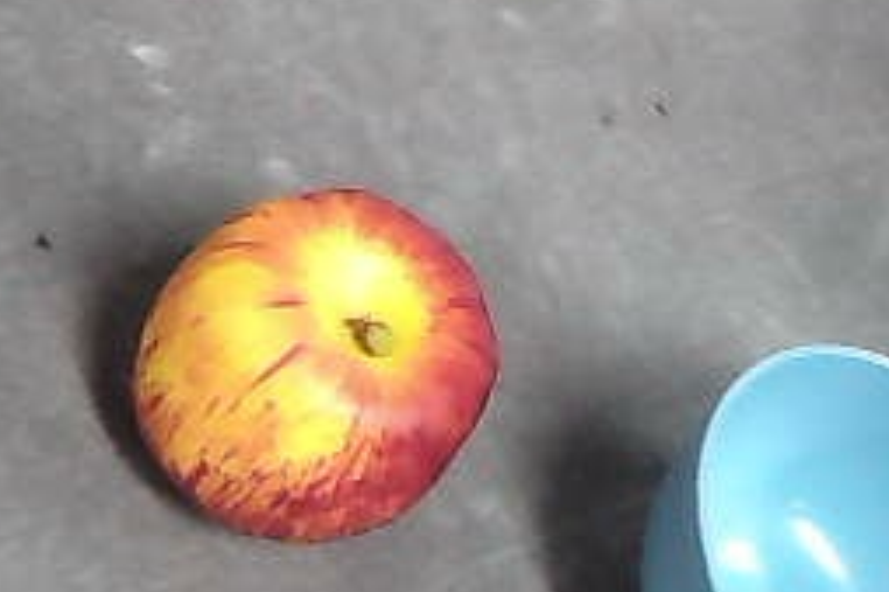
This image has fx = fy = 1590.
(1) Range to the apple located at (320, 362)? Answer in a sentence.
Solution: The apple located at (320, 362) is at a depth of 31.6 cm.
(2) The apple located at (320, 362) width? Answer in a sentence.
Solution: From the image, the width of the apple located at (320, 362) is estimated at 7.1 cm.
